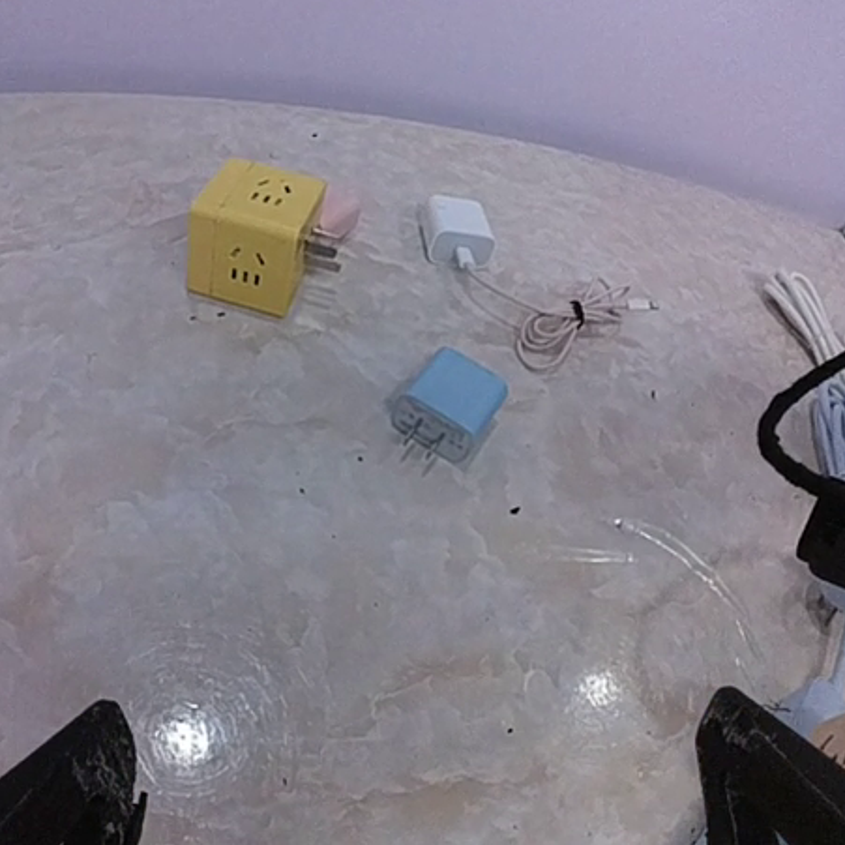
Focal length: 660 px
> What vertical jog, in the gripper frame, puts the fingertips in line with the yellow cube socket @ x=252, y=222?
0.03 m up
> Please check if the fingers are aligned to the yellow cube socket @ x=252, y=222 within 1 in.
nope
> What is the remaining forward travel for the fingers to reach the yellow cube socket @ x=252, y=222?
0.26 m
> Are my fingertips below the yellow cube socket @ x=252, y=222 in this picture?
yep
